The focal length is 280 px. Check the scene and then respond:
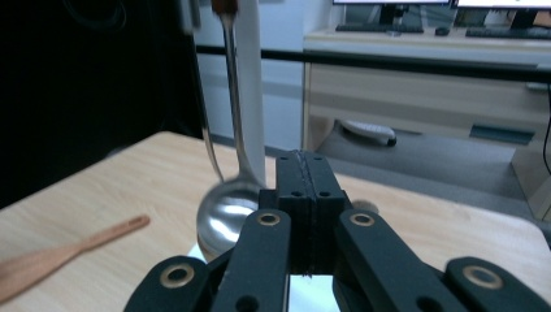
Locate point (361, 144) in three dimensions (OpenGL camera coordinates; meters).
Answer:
(0.587, 0.074, -1.904)

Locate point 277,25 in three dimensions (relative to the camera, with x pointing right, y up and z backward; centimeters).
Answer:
(1.3, 66.4, -143.3)

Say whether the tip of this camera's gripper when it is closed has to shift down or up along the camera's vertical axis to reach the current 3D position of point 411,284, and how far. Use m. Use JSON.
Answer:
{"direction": "down", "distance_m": 0.016}

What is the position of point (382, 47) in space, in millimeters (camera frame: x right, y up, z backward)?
(466, 469, -1216)

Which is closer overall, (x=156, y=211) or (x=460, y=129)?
(x=156, y=211)

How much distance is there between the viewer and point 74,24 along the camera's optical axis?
1271 mm

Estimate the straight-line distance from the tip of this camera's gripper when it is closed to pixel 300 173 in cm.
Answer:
1.4

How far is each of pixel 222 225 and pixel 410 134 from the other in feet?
6.74

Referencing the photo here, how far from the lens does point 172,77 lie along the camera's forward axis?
1.56m

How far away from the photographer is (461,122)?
1240 mm

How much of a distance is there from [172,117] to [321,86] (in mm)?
872

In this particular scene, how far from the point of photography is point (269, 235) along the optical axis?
0.212 ft

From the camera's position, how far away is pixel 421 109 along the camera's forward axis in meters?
1.30

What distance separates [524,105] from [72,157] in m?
2.08

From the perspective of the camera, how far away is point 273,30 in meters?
1.45

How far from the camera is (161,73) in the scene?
1.50m

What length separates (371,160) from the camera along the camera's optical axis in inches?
67.95

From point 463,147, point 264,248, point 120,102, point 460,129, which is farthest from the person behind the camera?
point 463,147

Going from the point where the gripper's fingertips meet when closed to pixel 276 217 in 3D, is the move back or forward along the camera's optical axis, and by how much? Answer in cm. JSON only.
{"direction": "back", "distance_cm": 4.0}

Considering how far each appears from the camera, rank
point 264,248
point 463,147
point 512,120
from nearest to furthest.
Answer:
point 264,248 < point 512,120 < point 463,147

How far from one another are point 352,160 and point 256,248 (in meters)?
1.74

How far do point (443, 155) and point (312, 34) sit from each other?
1111 mm

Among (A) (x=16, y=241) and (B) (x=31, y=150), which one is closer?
(A) (x=16, y=241)

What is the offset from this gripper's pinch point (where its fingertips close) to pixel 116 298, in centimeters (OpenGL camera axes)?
(-19.9, -16.4, -22.4)

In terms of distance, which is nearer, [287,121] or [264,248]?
[264,248]

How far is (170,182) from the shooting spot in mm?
547

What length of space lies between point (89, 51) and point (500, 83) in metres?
1.82
